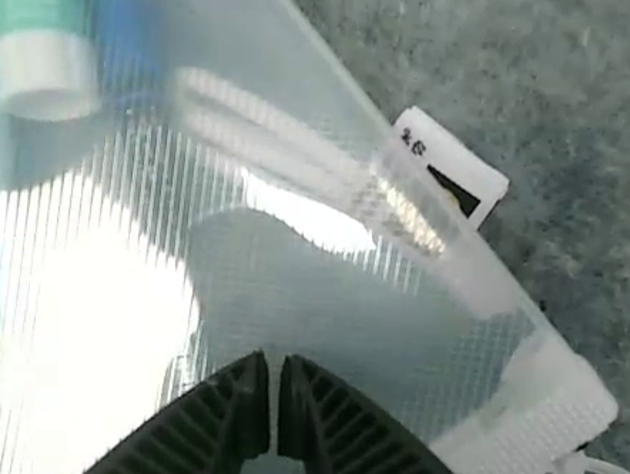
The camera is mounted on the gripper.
Let me check the distance from the white tag seen at (452, 174) to the teal stick seen at (32, 2). Use centimeters.
about 10.2 centimeters
the depth at point (170, 126) in centimeters?
about 15.0 centimeters
Is the white tag seen at (452, 174) or is the teal stick seen at (32, 2) the farther one from the camera?
the white tag
How far does point (225, 227) lie from the point of view of this shot in centimeters?
about 14.9 centimeters
Tell me how far it is between point (30, 197) and point (170, 126). Use centimeters.
about 3.6 centimeters
